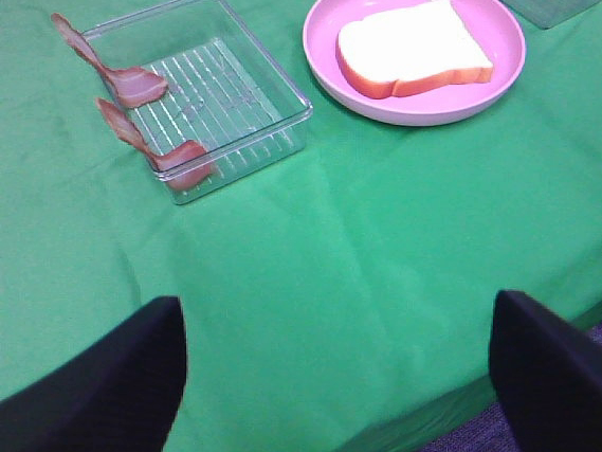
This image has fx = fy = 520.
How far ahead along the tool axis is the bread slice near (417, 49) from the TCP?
around 40.6 centimeters
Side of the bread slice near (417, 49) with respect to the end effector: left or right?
right
